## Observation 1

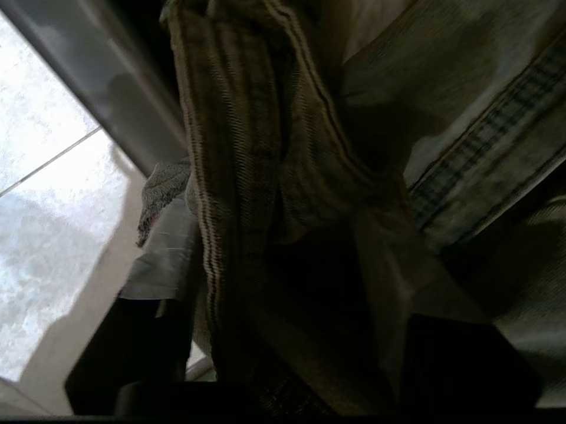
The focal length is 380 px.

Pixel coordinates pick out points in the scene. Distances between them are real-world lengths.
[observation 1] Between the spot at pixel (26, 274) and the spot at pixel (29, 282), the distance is 0.5 in.
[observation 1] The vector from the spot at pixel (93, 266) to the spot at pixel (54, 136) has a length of 7.5 in.
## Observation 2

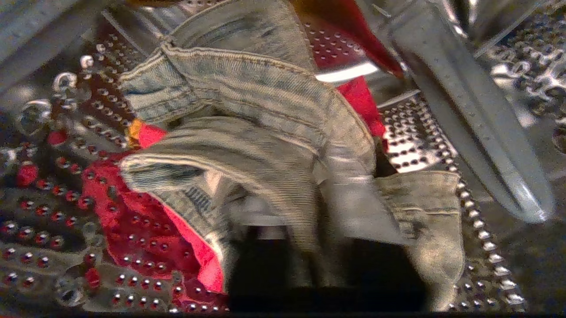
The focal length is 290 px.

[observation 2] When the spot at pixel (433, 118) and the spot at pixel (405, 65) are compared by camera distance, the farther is the spot at pixel (405, 65).
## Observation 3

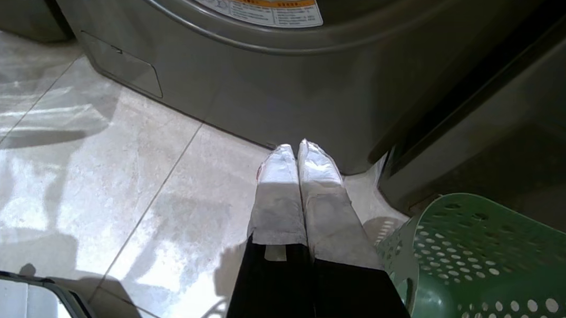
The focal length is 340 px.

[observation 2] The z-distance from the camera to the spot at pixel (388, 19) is 15.6 in.
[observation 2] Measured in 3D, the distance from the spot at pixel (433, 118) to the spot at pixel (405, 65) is 4.1 in.
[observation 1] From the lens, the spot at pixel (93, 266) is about 20.5 in away.
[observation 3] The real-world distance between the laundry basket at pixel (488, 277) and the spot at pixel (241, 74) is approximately 21.5 in.
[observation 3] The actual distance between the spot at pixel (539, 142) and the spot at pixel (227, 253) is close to 21.0 in.
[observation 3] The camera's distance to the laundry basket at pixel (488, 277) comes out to 23.4 in.
